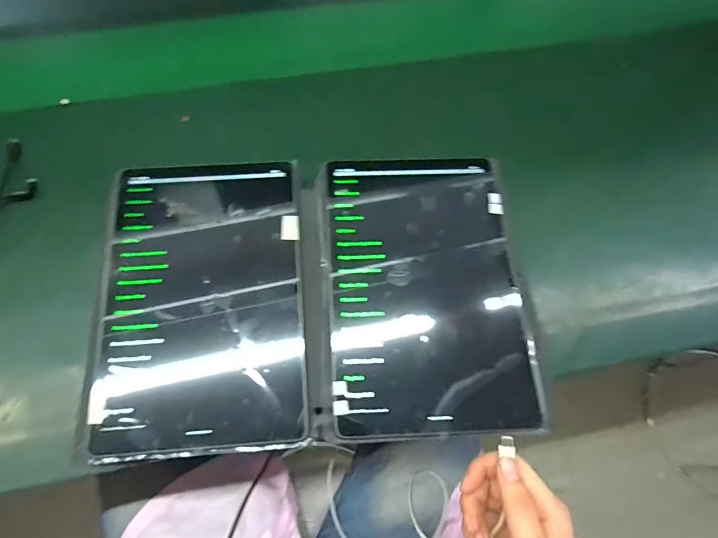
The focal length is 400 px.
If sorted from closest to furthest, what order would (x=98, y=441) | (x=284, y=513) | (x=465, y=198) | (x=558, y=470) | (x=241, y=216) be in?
1. (x=98, y=441)
2. (x=465, y=198)
3. (x=284, y=513)
4. (x=241, y=216)
5. (x=558, y=470)

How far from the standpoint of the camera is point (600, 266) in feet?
3.53

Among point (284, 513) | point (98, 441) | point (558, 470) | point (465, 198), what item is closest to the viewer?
point (98, 441)

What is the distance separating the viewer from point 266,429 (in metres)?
0.31

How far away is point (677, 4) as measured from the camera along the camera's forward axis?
2.416 ft

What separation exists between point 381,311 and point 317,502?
1.238 feet

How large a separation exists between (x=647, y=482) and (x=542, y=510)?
42.83 inches

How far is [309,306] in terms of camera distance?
1.142ft

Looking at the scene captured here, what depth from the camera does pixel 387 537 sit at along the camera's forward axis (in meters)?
0.46

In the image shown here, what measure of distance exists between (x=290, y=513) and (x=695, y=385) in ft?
3.94

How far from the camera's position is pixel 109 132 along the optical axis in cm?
43.5

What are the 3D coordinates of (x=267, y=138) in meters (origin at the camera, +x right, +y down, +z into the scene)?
(-0.113, -0.160, 0.484)

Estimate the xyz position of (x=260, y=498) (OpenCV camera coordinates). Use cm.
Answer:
(-12.7, 29.1, 50.4)

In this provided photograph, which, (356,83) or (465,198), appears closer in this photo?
(465,198)

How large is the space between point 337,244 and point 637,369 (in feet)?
3.90

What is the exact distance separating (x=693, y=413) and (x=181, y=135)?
1.40 metres

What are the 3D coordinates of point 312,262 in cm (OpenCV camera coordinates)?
(-4.3, -0.6, 36.3)

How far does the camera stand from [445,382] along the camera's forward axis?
13.26 inches

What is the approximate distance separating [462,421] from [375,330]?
0.10m

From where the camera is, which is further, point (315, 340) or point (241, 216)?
point (241, 216)

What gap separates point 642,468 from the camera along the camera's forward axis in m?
1.09

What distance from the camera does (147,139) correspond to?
44.9 cm

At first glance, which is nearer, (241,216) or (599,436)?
(241,216)
